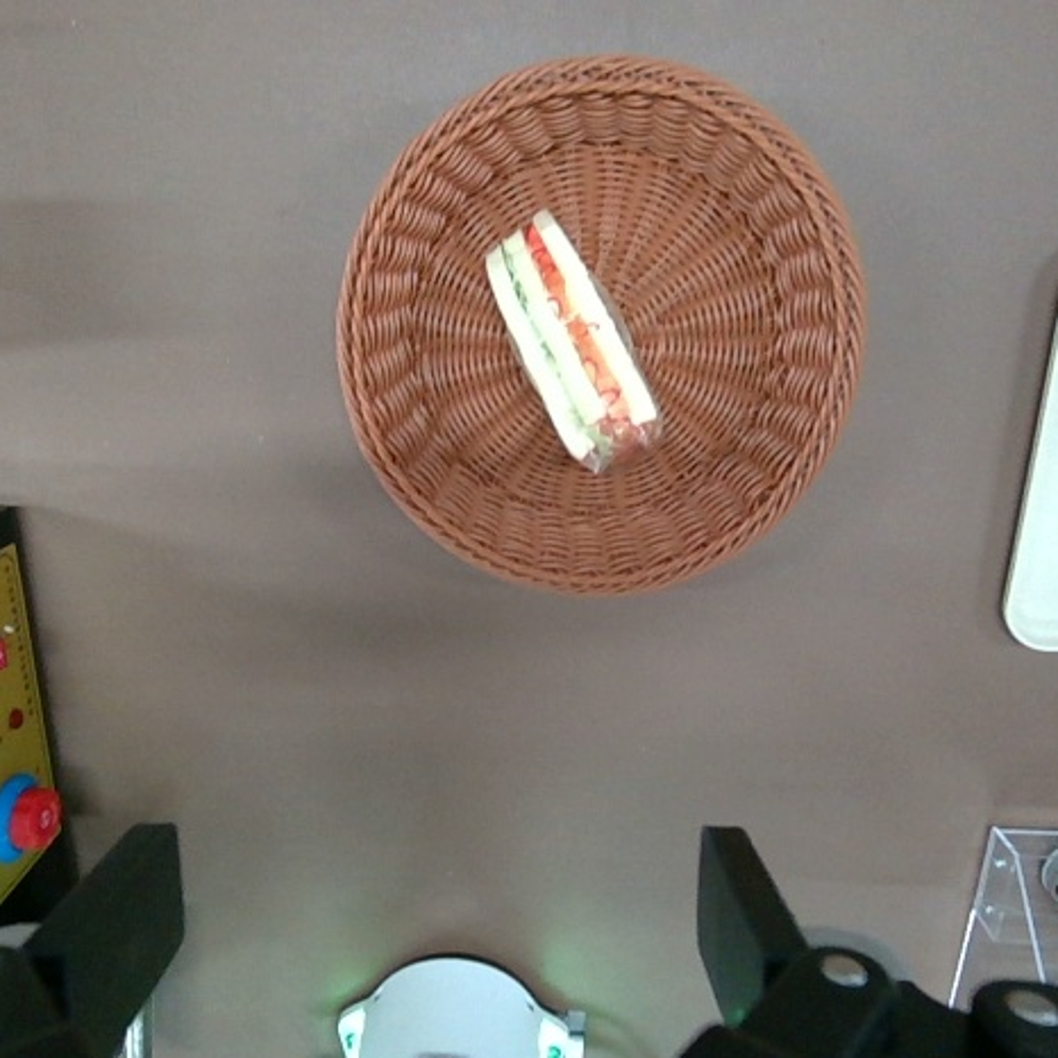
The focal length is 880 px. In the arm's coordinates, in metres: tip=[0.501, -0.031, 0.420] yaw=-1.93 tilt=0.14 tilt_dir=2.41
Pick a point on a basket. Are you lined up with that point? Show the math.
Basket: at (734, 409)
Spot straight below the gripper: (523, 445)
Gap right in the picture ≈ 0.130 m
Gap up in the picture ≈ 0.022 m
Picture right, in the arm's axes = (cos(yaw), sin(yaw)) = (cos(-1.93), sin(-1.93)) = (-0.352, -0.936)
Picture up, in the arm's axes = (-sin(yaw), cos(yaw)) = (0.936, -0.352)
Move = gap right * picture right + gap up * picture up = 0.130 * (-0.352, -0.936) + 0.022 * (0.936, -0.352) = (-0.025, -0.129) m
Goal = tip + move = (0.501, -0.031) + (-0.025, -0.129) = (0.476, -0.160) m
Length of the move = sqrt((-0.025)^2 + (-0.129)^2) = 0.131 m
Lined up (within 0.02 m)? 0.131 >= 0.02, so no
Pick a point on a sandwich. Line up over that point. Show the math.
Sandwich: at (571, 341)
Spot straight below the gripper: (523, 445)
Gap right in the picture ≈ 0.028 m
Gap up in the picture ≈ 0.069 m
Picture right, in the arm's axes = (cos(yaw), sin(yaw)) = (cos(-1.93), sin(-1.93)) = (-0.352, -0.936)
Picture up, in the arm's axes = (-sin(yaw), cos(yaw)) = (0.936, -0.352)
Move = gap right * picture right + gap up * picture up = 0.028 * (-0.352, -0.936) + 0.069 * (0.936, -0.352) = (0.055, -0.050) m
Goal = tip + move = (0.501, -0.031) + (0.055, -0.050) = (0.556, -0.081) m
Length of the move = sqrt(0.055^2 + (-0.050)^2) = 0.074 m
Lined up before moving (within 0.02 m)? 0.074 >= 0.02, so no
